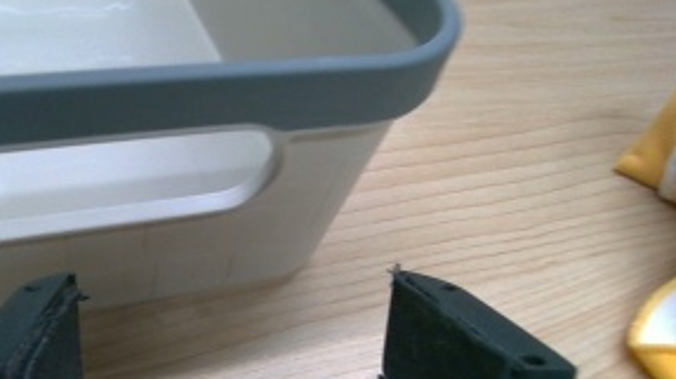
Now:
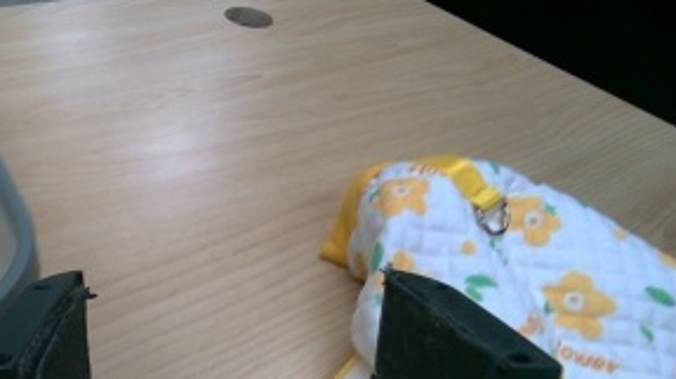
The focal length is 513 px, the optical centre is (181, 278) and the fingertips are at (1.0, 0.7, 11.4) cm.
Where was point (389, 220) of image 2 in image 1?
out of view
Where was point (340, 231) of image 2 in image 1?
[652, 146]
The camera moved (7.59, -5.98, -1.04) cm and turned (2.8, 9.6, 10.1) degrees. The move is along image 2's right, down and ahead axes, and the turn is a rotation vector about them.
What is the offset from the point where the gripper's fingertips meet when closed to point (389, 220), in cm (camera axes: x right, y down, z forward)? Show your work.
In image 1: out of view, so can't triangulate
Estimated depth ≈ 22.7 cm
Right of the camera = (x − centre x) × depth ÷ focal length = (389 − 181) × 22.7 ÷ 513 = 9.2 cm
Down from the camera = (y − centre y) × depth ÷ focal length = (220 − 278) × 22.7 ÷ 513 = -2.6 cm
Offset = (right, down, depth) − fingertips = (9.2, -2.6, 22.7) − (1.0, 0.7, 11.4) = (8.2, -3.3, 11.3) cm
Would the fingertips close on that exact spot? no
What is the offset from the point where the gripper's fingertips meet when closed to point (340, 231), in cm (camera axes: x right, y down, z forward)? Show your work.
In image 1: (652, 146)
Lens distortion: small
With the camera's turn undone = (652, 146) rotated by (-2.8, -9.6, -10.1) degrees = (486, 123)
Parallax in x = 486 − 340 = 146 px
Pixels from centre = 486 − 181 = 305 px
Depth = (focal length × move right − pixels from centre × move ahead) ÷ parallax = (513 × 7.59 − 305 × (-1.04)) ÷ 146 = (3893.67 − (-317.2)) ÷ 146 = 4210.87 ÷ 146 = 28.8 cm
Right of the camera = (x − centre x) × depth ÷ focal length = (340 − 181) × 28.8 ÷ 513 = 8.9 cm
Down from the camera = (y − centre y) × depth ÷ focal length = (231 − 278) × 28.8 ÷ 513 = -2.6 cm
Offset = (right, down, depth) − fingertips = (8.9, -2.6, 28.8) − (1.0, 0.7, 11.4) = (7.9, -3.3, 17.4) cm
Would the fingertips close on that exact spot? no
